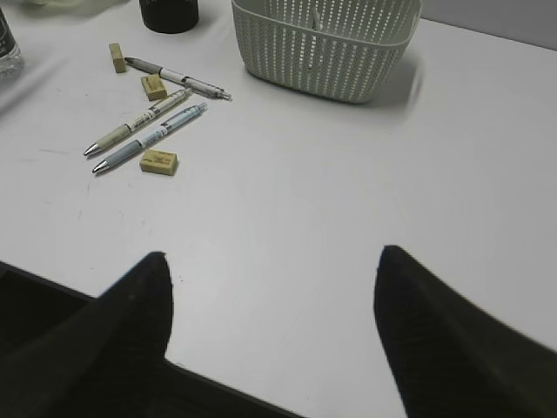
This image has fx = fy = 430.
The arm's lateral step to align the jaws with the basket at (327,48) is 6.2 cm right.
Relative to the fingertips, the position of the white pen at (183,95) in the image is higher.
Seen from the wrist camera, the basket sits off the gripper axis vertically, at 2.4 cm up.
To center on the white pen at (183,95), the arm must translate left.
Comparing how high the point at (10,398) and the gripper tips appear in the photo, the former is lower.
